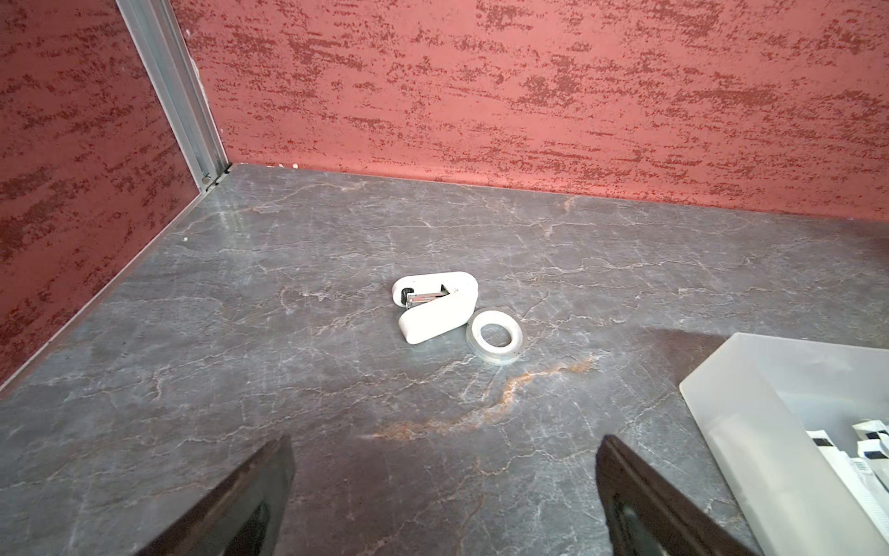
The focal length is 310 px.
is the translucent storage box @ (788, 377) more right than the gripper fingers
a: No b: Yes
b
What is the projected distance from the fingertips to the translucent storage box along the approach direction?
a: 0.072 metres b: 0.103 metres
b
